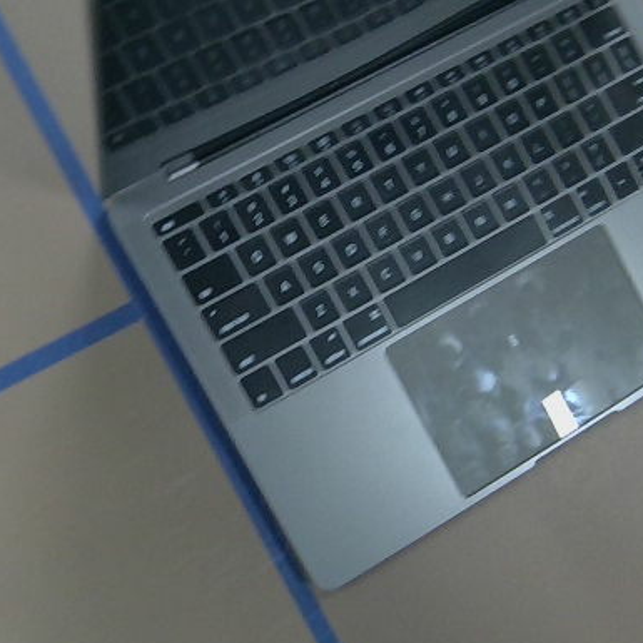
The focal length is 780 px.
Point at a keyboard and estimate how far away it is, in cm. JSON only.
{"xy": [311, 258], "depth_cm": 37.0}
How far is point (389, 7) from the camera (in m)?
0.320
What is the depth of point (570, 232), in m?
0.397
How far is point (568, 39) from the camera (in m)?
0.400
